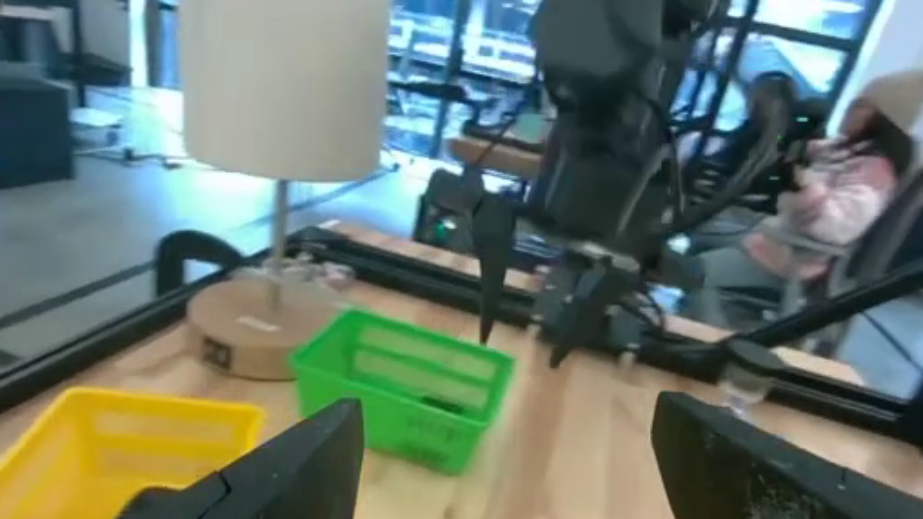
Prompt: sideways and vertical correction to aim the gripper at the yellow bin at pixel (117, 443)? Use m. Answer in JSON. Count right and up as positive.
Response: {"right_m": -0.212, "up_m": -0.131}

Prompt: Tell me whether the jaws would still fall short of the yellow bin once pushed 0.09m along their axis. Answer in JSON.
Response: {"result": true}

